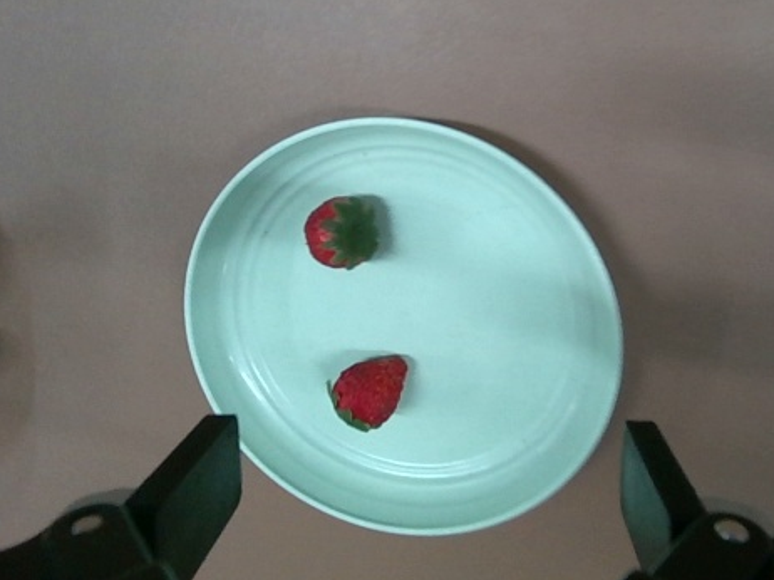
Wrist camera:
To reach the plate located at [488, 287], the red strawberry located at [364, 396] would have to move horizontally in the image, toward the right.
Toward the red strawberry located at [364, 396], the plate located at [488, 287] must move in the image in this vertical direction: down.
